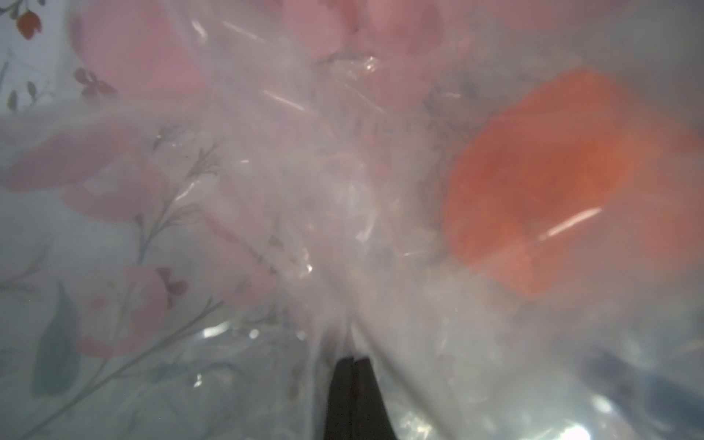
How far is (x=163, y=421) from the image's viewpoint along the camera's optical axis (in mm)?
85

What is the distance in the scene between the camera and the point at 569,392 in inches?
4.27

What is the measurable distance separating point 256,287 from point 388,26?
127 millimetres

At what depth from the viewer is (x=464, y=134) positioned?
0.116 metres

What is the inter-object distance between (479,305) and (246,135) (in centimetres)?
11.9

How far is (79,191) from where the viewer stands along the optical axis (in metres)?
0.089

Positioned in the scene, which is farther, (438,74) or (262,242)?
(438,74)

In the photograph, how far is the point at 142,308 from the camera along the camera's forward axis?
0.088 meters

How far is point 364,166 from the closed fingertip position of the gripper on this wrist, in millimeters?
73

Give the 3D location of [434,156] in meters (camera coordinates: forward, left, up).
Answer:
(0.113, -0.038, 0.027)

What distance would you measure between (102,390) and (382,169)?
0.413 feet

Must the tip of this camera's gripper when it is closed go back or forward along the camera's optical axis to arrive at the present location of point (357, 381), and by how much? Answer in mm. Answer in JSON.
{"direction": "back", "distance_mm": 20}

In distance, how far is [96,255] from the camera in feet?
0.288

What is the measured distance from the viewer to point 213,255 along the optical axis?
9.4 cm

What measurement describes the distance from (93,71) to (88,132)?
23 mm

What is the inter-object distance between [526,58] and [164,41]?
0.559 ft

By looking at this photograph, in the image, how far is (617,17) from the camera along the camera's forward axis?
0.145 meters

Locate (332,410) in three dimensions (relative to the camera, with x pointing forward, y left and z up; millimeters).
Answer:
(65, 5, -47)

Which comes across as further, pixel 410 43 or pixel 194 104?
pixel 410 43

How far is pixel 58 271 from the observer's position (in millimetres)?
85

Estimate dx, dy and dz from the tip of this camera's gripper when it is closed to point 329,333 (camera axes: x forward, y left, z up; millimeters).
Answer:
(2, 9, 8)

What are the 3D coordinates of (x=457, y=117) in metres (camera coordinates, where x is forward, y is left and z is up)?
(0.118, -0.050, 0.046)

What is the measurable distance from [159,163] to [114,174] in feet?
0.050

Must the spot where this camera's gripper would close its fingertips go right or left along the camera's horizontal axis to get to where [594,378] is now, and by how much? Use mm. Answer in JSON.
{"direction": "right", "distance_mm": 108}
